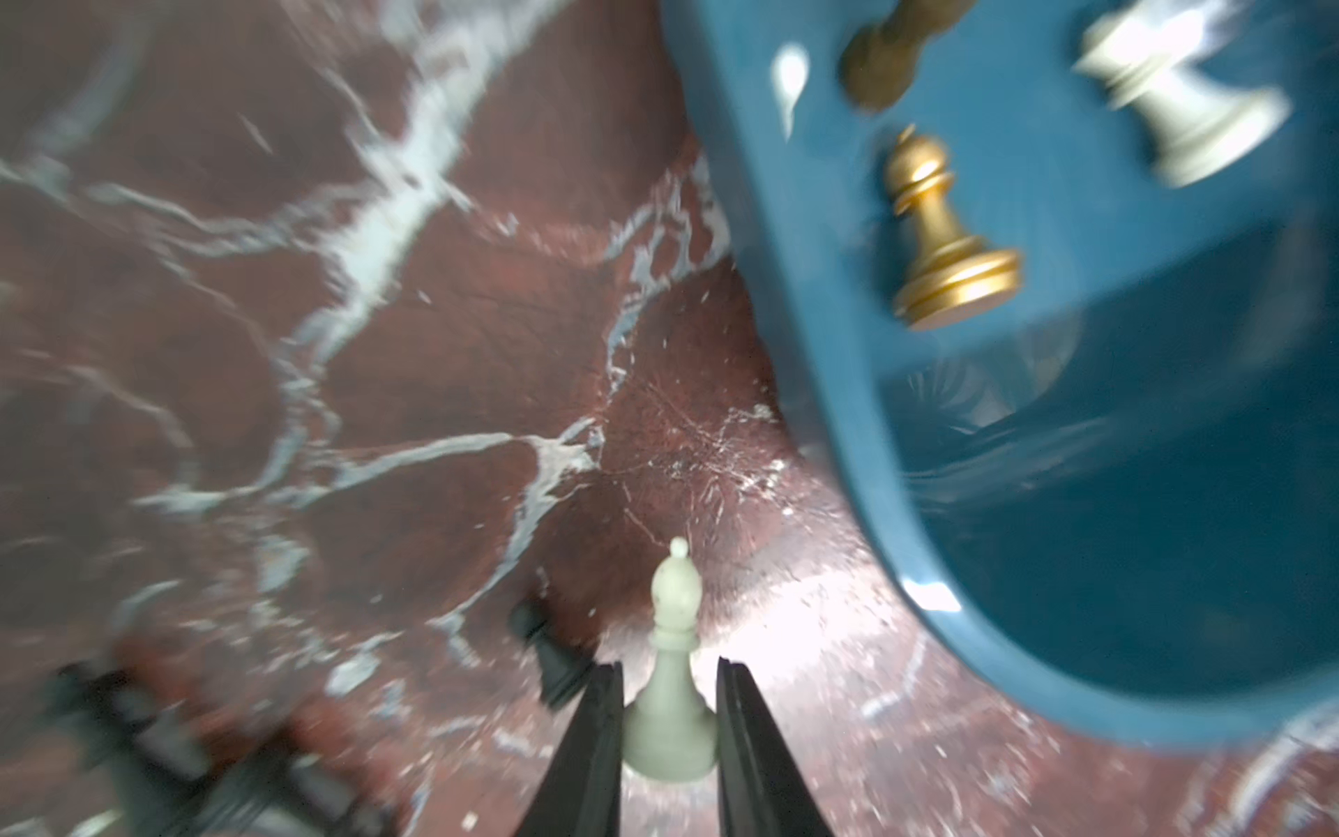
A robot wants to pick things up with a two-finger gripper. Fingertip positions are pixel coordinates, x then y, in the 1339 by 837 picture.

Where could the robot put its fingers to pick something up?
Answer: [[842, 315], [1009, 241]]

